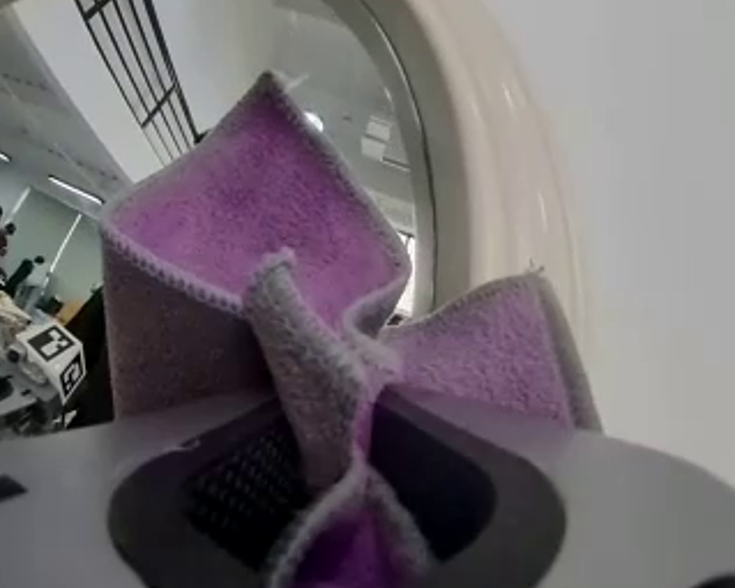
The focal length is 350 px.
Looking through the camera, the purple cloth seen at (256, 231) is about 10.9 cm away.
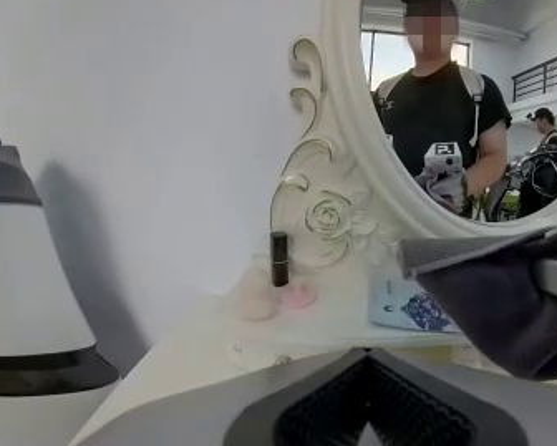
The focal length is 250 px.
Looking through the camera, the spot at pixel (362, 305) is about 28.4 cm away.
